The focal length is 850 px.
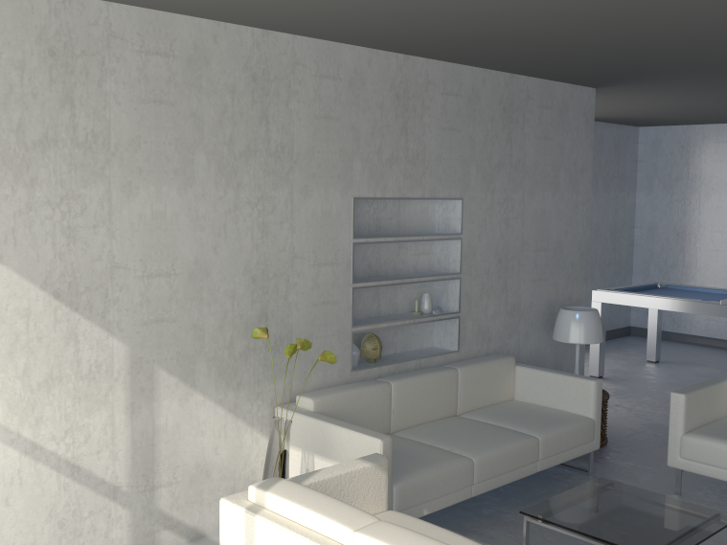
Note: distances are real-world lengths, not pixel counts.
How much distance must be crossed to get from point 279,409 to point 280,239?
87 cm

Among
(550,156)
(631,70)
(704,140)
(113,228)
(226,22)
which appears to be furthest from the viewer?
(704,140)

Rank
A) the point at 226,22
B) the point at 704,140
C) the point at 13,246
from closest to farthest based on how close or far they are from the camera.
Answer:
the point at 13,246
the point at 226,22
the point at 704,140

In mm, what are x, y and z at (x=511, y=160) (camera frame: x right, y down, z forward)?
(998, -753, 5665)

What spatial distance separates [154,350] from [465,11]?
2.07 metres

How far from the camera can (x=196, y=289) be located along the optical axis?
13.4 feet

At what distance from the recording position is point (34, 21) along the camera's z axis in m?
3.48

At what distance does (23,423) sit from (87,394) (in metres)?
0.29

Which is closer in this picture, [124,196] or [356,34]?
[124,196]

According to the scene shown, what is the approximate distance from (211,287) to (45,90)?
3.83ft

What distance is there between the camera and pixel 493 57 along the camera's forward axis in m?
4.95

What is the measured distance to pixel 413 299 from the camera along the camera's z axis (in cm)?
543

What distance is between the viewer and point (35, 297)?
11.8ft

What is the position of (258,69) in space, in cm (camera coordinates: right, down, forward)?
(-52, -100, 423)

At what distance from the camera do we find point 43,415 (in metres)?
3.65

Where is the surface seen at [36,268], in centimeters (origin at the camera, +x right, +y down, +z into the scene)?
(-134, -2, 357)

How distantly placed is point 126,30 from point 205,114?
0.52 m

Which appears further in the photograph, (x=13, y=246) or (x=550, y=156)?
(x=550, y=156)

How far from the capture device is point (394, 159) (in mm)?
4914

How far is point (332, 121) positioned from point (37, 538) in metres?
2.46

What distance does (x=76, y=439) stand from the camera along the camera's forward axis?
375 cm

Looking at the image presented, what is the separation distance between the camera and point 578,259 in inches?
248
